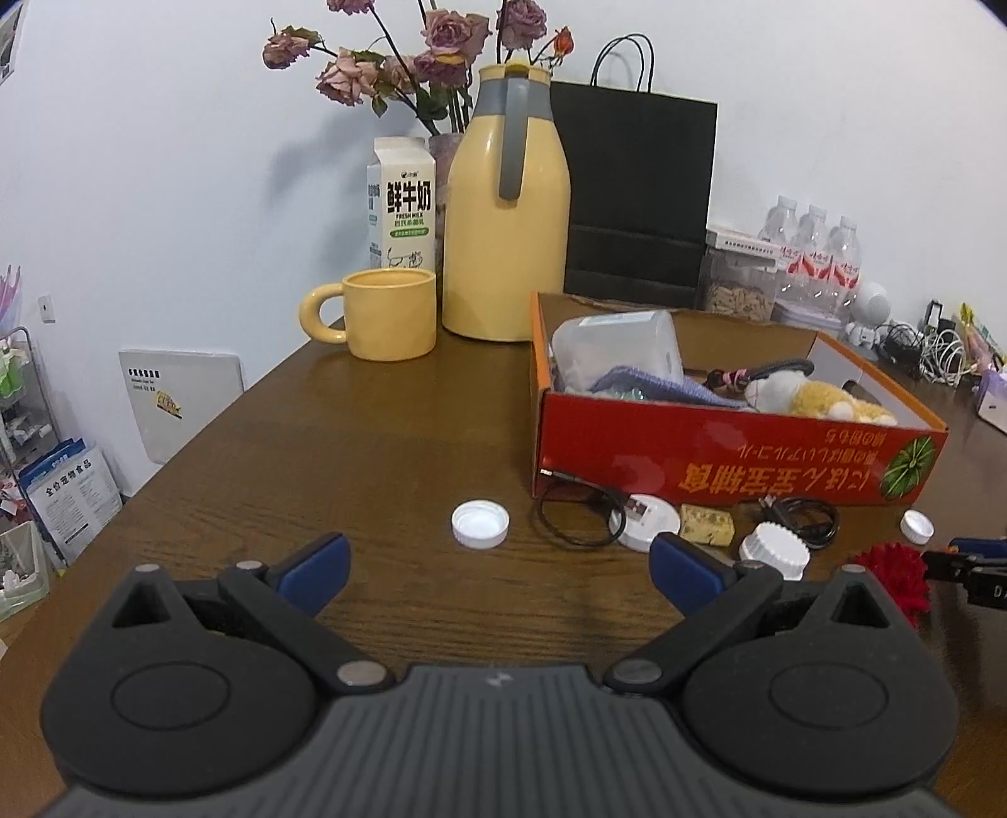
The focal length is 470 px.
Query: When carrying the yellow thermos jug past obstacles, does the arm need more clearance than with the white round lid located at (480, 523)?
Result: yes
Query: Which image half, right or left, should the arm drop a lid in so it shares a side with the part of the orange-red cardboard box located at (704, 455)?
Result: right
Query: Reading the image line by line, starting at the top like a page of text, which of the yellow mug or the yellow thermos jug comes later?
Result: the yellow mug
